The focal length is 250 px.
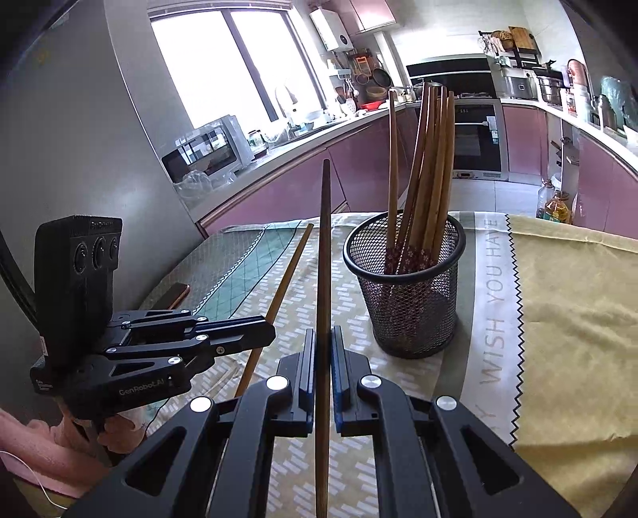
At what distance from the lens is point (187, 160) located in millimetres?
761

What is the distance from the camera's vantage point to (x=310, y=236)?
409mm

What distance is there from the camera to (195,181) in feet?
2.131

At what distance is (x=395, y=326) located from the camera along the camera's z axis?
6.94 inches

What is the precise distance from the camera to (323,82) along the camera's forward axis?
5.968ft

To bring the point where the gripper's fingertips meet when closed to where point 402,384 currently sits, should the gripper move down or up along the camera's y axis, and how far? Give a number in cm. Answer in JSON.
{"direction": "down", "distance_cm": 5.3}

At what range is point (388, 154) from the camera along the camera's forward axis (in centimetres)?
162.5

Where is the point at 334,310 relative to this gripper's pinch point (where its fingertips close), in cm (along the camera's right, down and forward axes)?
(1.4, 0.3, 14.4)

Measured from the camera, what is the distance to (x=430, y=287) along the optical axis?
0.143 m

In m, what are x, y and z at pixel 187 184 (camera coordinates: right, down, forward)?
(-0.408, -0.279, 0.632)

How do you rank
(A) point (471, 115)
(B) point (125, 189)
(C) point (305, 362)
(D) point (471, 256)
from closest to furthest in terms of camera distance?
1. (C) point (305, 362)
2. (D) point (471, 256)
3. (B) point (125, 189)
4. (A) point (471, 115)

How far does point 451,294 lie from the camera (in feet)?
0.520

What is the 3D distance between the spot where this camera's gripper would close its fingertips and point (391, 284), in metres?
0.053

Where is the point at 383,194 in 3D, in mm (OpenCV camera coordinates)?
(444, -573, 1614)

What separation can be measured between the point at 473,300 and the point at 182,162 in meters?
0.979

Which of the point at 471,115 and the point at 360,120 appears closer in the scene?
the point at 360,120

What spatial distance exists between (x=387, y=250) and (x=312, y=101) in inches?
92.93

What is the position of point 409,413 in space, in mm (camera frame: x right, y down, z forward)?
(27, 42, 63)

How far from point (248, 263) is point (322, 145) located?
2.905ft

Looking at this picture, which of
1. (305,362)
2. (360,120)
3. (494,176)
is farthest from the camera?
(494,176)

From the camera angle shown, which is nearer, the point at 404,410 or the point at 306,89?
the point at 404,410

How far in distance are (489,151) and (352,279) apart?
2.260 meters

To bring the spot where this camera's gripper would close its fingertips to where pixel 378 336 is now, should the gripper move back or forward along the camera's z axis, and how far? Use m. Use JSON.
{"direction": "forward", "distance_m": 0.083}

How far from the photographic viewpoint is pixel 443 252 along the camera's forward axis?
170 millimetres

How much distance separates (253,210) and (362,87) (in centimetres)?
225.6

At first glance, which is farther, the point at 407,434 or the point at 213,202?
the point at 213,202

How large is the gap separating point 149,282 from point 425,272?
0.608 metres
